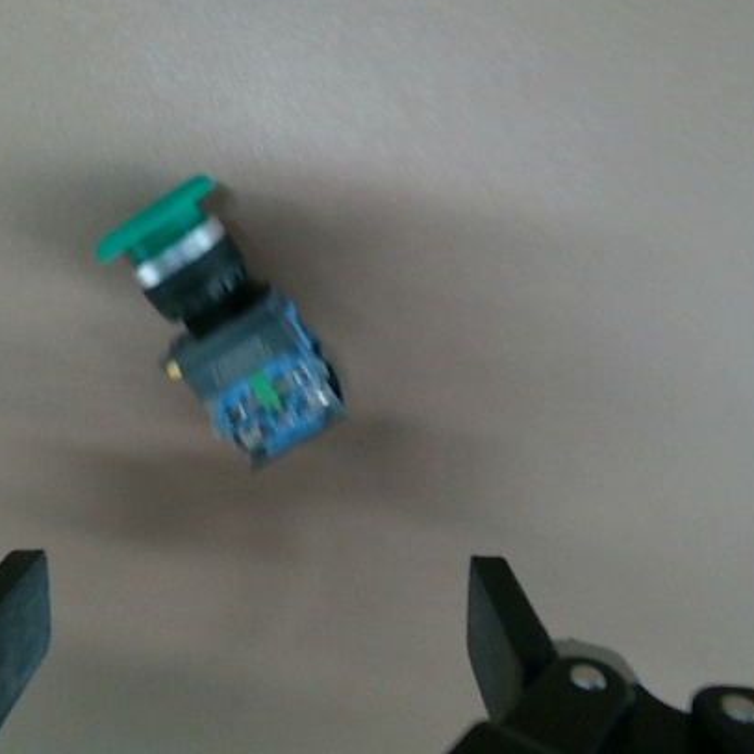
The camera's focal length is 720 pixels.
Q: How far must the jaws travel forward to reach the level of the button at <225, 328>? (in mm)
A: 40
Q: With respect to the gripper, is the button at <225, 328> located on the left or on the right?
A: left
